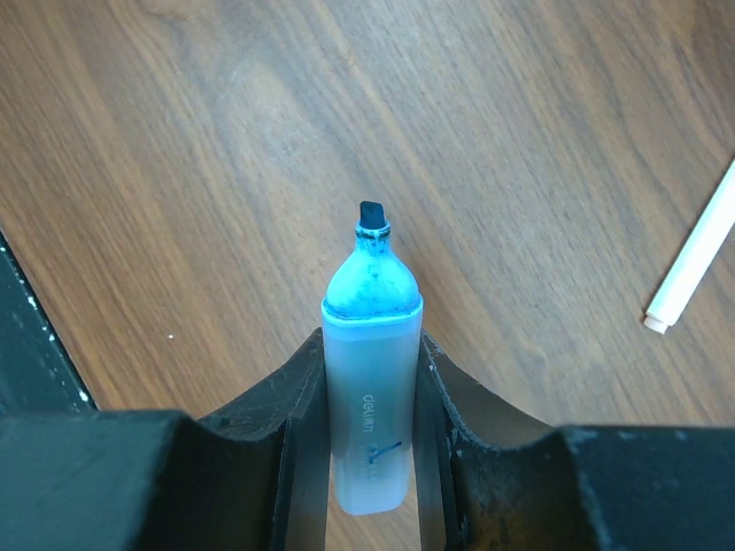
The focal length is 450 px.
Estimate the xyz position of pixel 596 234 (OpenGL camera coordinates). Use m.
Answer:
(0.109, 0.024, -0.222)

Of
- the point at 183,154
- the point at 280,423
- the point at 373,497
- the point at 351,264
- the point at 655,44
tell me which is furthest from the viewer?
the point at 183,154

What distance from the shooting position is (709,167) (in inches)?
8.29

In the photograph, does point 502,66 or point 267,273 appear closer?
point 502,66

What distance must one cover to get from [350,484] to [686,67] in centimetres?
23.2

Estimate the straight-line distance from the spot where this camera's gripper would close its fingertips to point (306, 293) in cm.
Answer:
10.8

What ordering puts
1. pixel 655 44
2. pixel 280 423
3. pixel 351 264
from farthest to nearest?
pixel 655 44
pixel 351 264
pixel 280 423

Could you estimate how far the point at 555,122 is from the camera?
0.22m

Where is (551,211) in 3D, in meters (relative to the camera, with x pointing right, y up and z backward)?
(0.087, 0.035, -0.224)

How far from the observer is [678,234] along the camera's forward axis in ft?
0.71

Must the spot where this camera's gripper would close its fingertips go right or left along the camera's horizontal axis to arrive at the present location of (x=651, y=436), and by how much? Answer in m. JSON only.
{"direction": "right", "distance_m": 0.022}

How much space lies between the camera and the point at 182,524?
3.9cm

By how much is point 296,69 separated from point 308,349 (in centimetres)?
17.4

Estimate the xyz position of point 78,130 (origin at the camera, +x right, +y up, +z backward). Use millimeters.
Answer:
(-172, 88, -257)

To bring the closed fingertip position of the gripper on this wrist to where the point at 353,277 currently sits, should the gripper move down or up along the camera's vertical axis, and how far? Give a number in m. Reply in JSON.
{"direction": "up", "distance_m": 0.019}

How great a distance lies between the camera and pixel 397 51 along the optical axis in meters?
0.23

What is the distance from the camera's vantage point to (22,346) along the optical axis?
0.28m

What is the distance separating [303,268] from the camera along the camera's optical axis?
24.8 cm

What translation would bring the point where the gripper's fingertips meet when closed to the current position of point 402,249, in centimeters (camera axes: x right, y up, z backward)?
(1.5, 3.5, -8.9)

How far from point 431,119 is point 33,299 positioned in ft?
0.85

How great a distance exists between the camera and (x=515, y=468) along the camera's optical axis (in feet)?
0.14

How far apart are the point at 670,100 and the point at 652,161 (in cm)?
2.8

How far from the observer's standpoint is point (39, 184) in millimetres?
266

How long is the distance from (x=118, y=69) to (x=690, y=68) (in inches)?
11.53

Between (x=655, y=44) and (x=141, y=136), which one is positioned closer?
(x=655, y=44)

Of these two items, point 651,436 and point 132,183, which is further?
point 132,183

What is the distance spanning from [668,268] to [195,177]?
0.824 ft
